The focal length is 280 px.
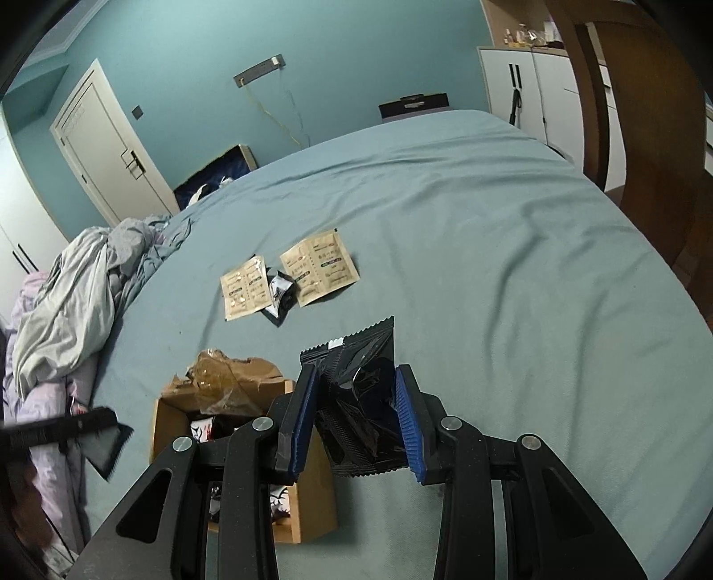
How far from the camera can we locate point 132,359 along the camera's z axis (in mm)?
420

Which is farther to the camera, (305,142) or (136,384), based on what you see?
(305,142)

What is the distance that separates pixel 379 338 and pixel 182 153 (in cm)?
213.0

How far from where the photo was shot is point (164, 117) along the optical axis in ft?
4.038

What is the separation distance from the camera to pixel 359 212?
1.470 ft

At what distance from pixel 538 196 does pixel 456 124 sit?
41.6 cm

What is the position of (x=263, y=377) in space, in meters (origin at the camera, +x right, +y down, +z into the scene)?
(-0.079, 0.063, 0.222)

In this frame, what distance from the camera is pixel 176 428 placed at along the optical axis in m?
0.234

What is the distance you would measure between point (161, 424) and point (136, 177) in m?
2.341

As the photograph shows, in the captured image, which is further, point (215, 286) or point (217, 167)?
point (217, 167)

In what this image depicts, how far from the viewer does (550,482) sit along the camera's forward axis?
0.156ft

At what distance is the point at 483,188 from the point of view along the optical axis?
389 mm

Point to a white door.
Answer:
(107, 152)

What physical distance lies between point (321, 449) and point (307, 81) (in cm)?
178.1

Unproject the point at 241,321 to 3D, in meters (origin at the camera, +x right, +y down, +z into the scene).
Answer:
(-0.166, 0.026, 0.374)

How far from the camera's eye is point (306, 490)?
0.161 meters

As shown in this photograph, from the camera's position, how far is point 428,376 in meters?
0.245

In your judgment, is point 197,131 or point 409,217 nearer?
point 409,217

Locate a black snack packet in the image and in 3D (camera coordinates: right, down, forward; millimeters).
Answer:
(361, 397), at (2, 38, 106)
